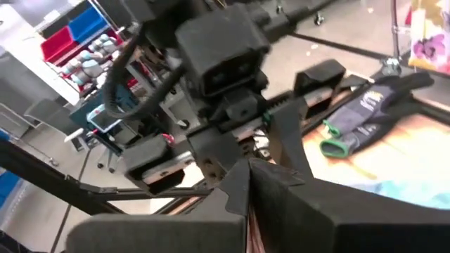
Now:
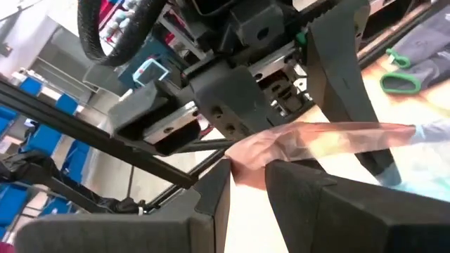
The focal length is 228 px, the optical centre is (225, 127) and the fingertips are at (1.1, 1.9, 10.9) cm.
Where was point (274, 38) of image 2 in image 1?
[250, 115]
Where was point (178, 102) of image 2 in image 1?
[173, 152]
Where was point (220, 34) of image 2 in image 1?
[214, 109]
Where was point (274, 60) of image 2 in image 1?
[248, 129]
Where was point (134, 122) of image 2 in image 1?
[144, 165]
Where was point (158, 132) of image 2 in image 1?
[155, 175]
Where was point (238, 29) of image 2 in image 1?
[228, 108]
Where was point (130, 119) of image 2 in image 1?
[142, 162]
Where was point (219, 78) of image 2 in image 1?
[213, 139]
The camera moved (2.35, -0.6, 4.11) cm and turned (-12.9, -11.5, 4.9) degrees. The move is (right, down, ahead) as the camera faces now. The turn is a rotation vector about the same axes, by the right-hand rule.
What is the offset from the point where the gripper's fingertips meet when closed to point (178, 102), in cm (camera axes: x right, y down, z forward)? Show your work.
Match in image 1: (173, 152)
Lens distortion: small
With the camera's turn undone = (173, 152) rotated by (12.9, 11.5, -4.9) degrees = (220, 103)
Disparity in x = 220 - 178 = 42 px
Pixels from centre = 220 - 225 = -5 px
Depth = (focal length · move right - pixels from centre · move ahead) / disparity = (228 · 2.35 - (-5) · 4.11) / 42 = (535.8 - (-20.55)) / 42 = 556.35 / 42 = 13.2 cm
Right of the camera = (x - centre x) · depth / focal length = (178 - 225) · 13.2 / 228 = -2.7 cm
Down from the camera = (y - centre y) · depth / focal length = (102 - 127) · 13.2 / 228 = -1.4 cm
Offset = (right, down, depth) - fingertips = (-2.7, -1.4, 13.2) - (1.1, 1.9, 10.9) = (-3.8, -3.3, 2.3) cm
Between the fingers? no
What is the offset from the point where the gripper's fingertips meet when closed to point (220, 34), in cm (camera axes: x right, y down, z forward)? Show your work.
Match in image 1: (214, 109)
Lens distortion: small
With the camera's turn undone = (214, 109) rotated by (12.9, 11.5, -4.9) degrees = (257, 54)
Disparity in x = 257 - 220 = 37 px
Pixels from centre = 257 - 225 = 32 px
Depth = (focal length · move right - pixels from centre · move ahead) / disparity = (228 · 2.35 - 32 · 4.11) / 37 = (535.8 - 131.52) / 37 = 404.28 / 37 = 10.9 cm
Right of the camera = (x - centre x) · depth / focal length = (220 - 225) · 10.9 / 228 = -0.2 cm
Down from the camera = (y - centre y) · depth / focal length = (34 - 127) · 10.9 / 228 = -4.4 cm
Offset = (right, down, depth) - fingertips = (-0.2, -4.4, 10.9) - (1.1, 1.9, 10.9) = (-1.3, -6.3, 0.0) cm
Between the fingers? no
